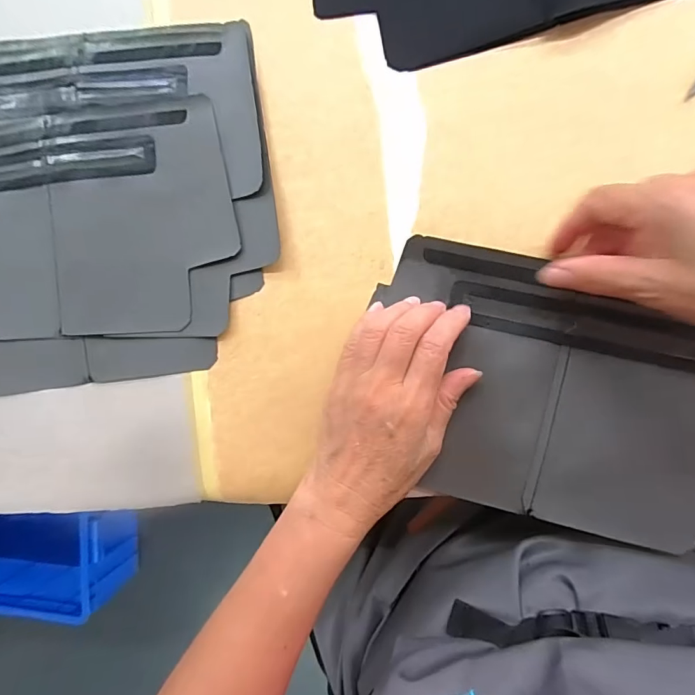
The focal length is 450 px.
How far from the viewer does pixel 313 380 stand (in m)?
0.336

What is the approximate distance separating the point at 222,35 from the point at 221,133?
0.072m

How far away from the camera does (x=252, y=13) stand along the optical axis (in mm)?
347

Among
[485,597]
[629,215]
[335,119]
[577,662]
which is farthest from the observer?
[335,119]

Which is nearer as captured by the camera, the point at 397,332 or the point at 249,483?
the point at 397,332

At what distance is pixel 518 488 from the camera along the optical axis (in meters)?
0.304

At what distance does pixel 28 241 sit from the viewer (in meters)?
0.367

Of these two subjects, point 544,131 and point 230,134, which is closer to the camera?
point 544,131

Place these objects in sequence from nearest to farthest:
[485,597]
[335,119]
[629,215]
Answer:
[629,215] → [485,597] → [335,119]

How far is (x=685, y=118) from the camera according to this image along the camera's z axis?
0.287 m

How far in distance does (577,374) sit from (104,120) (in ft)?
1.285

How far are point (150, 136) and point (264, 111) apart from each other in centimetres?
8.9

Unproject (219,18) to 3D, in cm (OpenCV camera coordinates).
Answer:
(-9.4, -24.4, 35.0)

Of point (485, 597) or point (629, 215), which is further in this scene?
point (485, 597)

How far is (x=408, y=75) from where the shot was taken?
323 millimetres

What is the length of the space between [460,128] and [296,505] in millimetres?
279

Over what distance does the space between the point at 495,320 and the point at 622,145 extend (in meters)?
0.138

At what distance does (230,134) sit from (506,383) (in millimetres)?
269

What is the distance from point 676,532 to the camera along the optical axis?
0.943ft

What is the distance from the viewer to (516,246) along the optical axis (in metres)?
0.304

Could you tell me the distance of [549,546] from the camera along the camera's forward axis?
308 mm

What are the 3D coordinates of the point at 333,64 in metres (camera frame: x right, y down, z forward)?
(-0.009, -0.204, 0.335)

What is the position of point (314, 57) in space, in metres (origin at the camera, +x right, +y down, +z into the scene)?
(-0.023, -0.210, 0.339)
